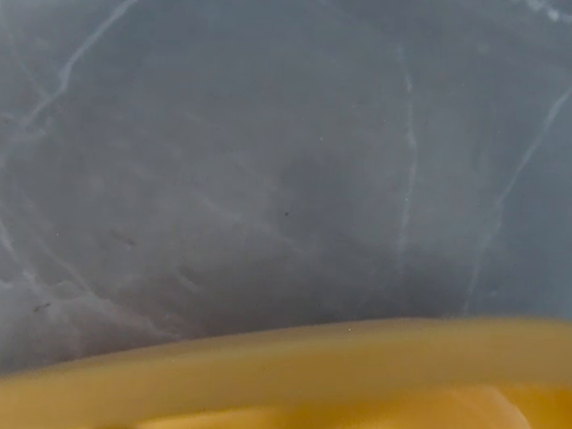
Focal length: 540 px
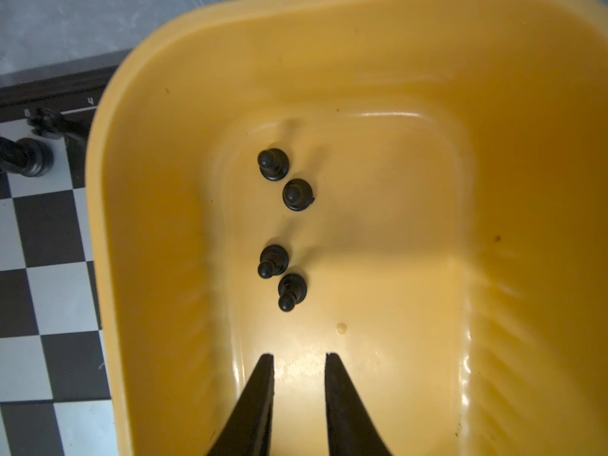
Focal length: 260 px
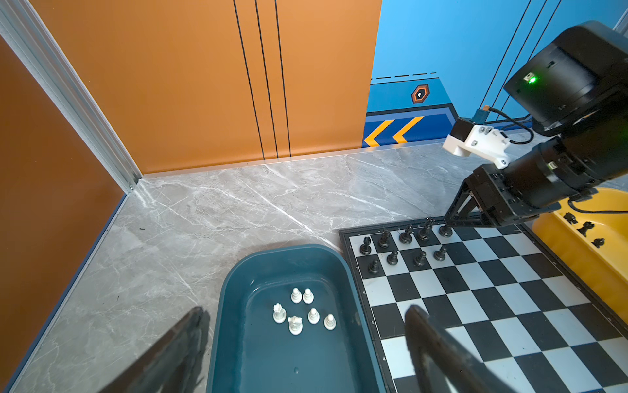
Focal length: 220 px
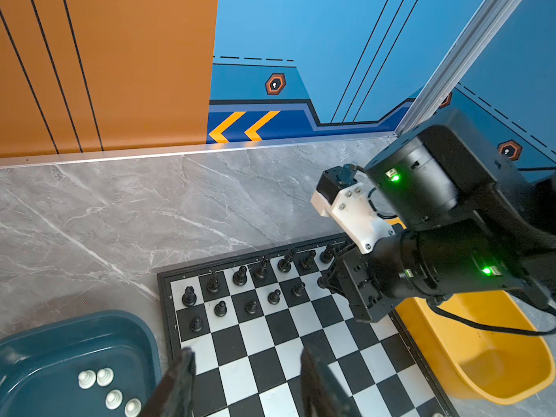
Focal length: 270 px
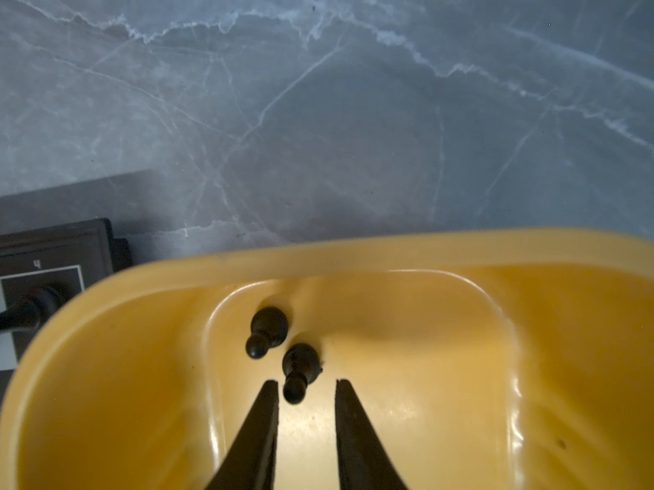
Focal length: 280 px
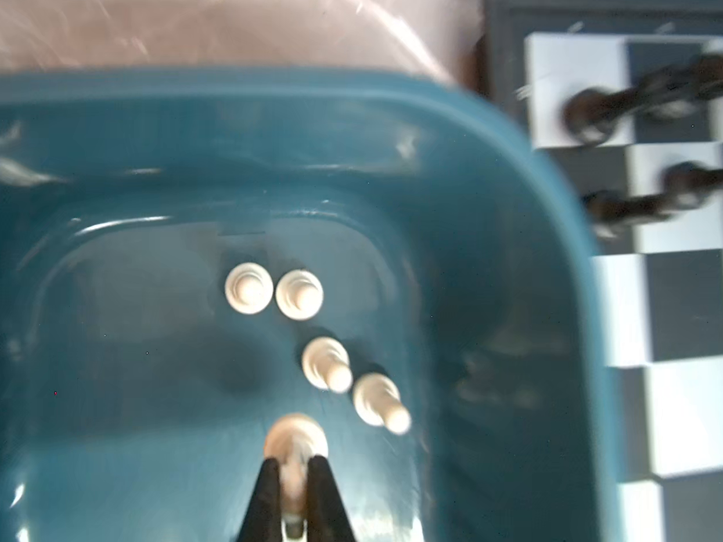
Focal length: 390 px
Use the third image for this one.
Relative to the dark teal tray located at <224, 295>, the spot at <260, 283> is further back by 2.4 inches.
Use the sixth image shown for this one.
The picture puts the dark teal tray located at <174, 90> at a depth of 2.6 inches.
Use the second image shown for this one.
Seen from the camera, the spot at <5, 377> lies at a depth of 5.7 inches.
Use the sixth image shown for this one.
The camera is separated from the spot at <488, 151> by 3.4 inches.
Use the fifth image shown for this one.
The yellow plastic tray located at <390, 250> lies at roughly 2.0 inches from the camera.
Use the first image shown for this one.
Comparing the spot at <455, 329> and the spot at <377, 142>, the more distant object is the spot at <377, 142>.
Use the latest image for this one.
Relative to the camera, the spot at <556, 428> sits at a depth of 3.9 inches.
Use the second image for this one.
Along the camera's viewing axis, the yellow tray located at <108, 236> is 3.2 inches out.
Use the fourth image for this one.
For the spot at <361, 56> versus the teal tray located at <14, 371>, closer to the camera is the teal tray located at <14, 371>.
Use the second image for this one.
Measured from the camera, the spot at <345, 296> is 5.5 inches away.
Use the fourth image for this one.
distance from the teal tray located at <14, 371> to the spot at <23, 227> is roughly 7.3 inches
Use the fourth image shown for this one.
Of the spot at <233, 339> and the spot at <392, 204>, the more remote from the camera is the spot at <233, 339>.
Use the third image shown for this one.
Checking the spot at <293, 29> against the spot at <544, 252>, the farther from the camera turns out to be the spot at <293, 29>.
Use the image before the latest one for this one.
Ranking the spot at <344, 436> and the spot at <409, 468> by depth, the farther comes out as the spot at <409, 468>.
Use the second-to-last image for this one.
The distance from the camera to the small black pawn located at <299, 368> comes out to 4.2 inches.
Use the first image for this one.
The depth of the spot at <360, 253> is 4.6 inches.
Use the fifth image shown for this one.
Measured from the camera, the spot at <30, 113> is 4.5 inches away.
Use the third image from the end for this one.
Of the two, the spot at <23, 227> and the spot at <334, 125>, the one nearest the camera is the spot at <23, 227>.
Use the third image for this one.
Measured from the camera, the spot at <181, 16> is 15.5 inches away.
